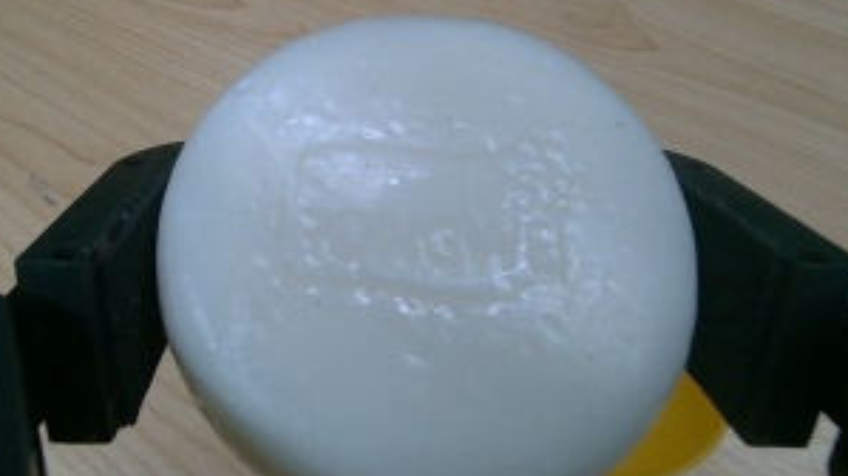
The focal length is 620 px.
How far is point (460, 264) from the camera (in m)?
0.068
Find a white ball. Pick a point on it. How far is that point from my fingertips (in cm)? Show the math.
Where the fingertips would meet: at (402, 197), depth ≈ 11.2 cm
White ball: at (426, 262), depth ≈ 6.9 cm
Ahead = object depth − fingertip depth = 6.9 − 11.2 = -4.3 cm
Right of the fingertips ≈ -0.1 cm
Down from the fingertips ≈ 0.5 cm
Distance = √(ahead² + right² + down²) = √((-4.3)² + (-0.1)² + 0.5²) = 4.3 cm
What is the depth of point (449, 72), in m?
0.079
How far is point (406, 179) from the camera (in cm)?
7.2
